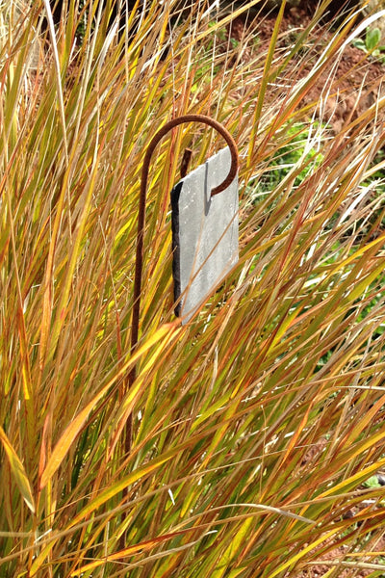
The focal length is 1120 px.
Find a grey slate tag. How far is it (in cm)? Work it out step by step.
Location: (202, 233)
Edge pixels: (185, 322), (219, 150)
Span in pixels = √((219 − 185)² + (322 − 150)²) = 175 px
True span ≈ 16.7 cm
Depth = focal length × true span ÷ span in pixels = 1120 × 16.7 ÷ 175 = 106.9 cm
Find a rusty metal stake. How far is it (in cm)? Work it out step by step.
Location: (142, 224)
Edge pixels: (125, 450), (197, 115)
Span in pixels = √((197 − 125)² + (450 − 115)²) = 343 px
True span ≈ 30.7 cm
Depth = focal length × true span ÷ span in pixels = 1120 × 30.7 ÷ 343 = 100.2 cm
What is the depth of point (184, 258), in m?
1.030
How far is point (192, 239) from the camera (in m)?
1.041
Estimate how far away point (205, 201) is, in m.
1.057
